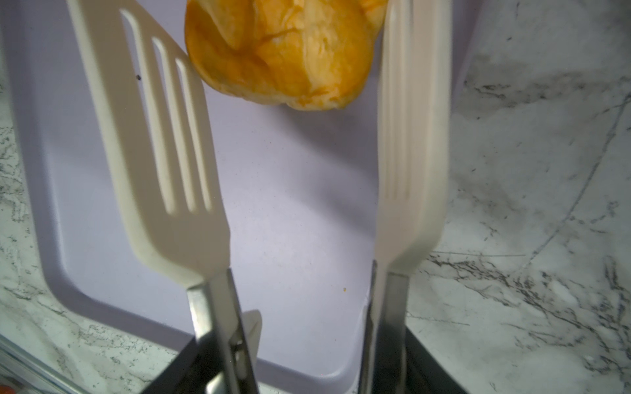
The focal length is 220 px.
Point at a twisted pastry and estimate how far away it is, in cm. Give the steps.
Location: (283, 51)
Edge pixels: (189, 55), (373, 55)
Apparent size = 373 - 189 = 184 px
Real size ≈ 6.5 cm
Depth = focal length × real size / apparent size = 220 × 6.5 / 184 = 7.8 cm
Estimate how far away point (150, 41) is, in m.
0.068
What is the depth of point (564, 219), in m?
0.120
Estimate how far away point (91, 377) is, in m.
0.233
